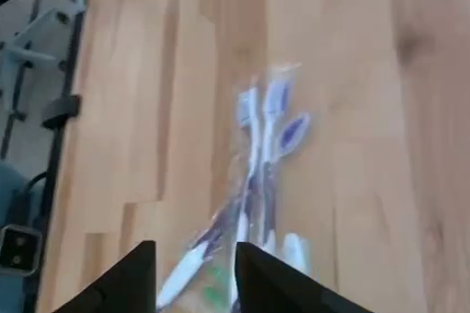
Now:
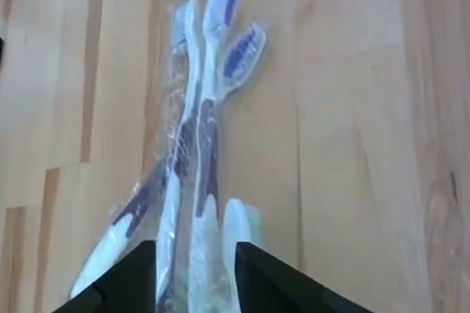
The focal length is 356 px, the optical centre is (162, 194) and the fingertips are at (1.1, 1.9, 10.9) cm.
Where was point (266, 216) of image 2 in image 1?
[313, 248]
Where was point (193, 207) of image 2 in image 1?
[259, 238]
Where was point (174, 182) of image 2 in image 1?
[244, 218]
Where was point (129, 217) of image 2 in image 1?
[205, 243]
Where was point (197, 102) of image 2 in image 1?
[259, 162]
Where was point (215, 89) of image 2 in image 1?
[272, 154]
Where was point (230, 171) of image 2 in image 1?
[284, 214]
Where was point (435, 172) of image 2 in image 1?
[428, 222]
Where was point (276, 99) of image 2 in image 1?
[317, 164]
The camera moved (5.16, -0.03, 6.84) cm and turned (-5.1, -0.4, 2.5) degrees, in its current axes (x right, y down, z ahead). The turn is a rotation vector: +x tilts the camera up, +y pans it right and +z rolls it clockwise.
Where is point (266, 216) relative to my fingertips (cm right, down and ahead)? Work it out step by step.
Same point in image 1: (313, 248)
Lens distortion: small
With the camera's turn undone = (313, 248) rotated by (5.1, 0.4, -2.5) degrees = (316, 209)
Parallax in x = 316 - 266 = 50 px
Pixels from centre = 316 - 162 = 154 px
Depth = (focal length × move right - pixels from centre × move ahead) / parallax = (356 × 5.16 - 154 × 6.84) / 50 = (1836.96 - 1053.36) / 50 = 783.6 / 50 = 15.7 cm
Right of the camera = (x - centre x) × depth / focal length = (266 - 162) × 15.7 / 356 = 4.6 cm
Down from the camera = (y - centre y) × depth / focal length = (216 - 194) × 15.7 / 356 = 1.0 cm
Offset = (right, down, depth) - fingertips = (4.6, 1.0, 15.7) - (1.1, 1.9, 10.9) = (3.5, -0.9, 4.8) cm
Would the fingertips close on that exact spot? no
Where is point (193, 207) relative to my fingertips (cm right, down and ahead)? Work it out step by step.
Same point in image 1: (259, 238)
Lens distortion: small
With the camera's turn undone = (259, 238) rotated by (5.1, 0.4, -2.5) degrees = (262, 202)
Parallax in x = 262 - 193 = 69 px
Pixels from centre = 262 - 162 = 100 px
Depth = (focal length × move right - pixels from centre × move ahead) / parallax = (356 × 5.16 - 100 × 6.84) / 69 = (1836.96 - 684) / 69 = 1152.96 / 69 = 16.7 cm
Right of the camera = (x - centre x) × depth / focal length = (193 - 162) × 16.7 / 356 = 1.5 cm
Down from the camera = (y - centre y) × depth / focal length = (207 - 194) × 16.7 / 356 = 0.6 cm
Offset = (right, down, depth) - fingertips = (1.5, 0.6, 16.7) - (1.1, 1.9, 10.9) = (0.4, -1.3, 5.8) cm
Would the fingertips close on that exact spot? no
